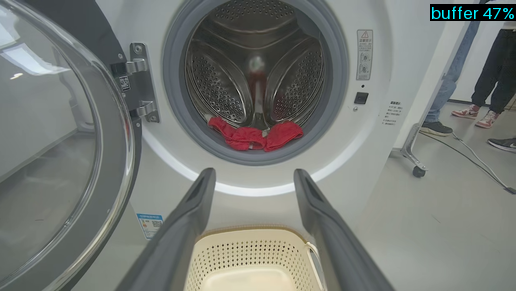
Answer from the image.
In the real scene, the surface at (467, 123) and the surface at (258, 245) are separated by 100.2 inches, point to point.
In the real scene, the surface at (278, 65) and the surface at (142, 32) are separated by 17.9 inches, point to point.
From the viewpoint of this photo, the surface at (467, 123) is 73.0 inches away.
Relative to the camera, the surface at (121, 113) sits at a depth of 8.5 inches.
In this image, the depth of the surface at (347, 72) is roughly 12.8 inches.
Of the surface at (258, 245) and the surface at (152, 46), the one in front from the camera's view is the surface at (152, 46).
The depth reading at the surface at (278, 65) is 26.0 inches.
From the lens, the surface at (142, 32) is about 11.8 inches away.
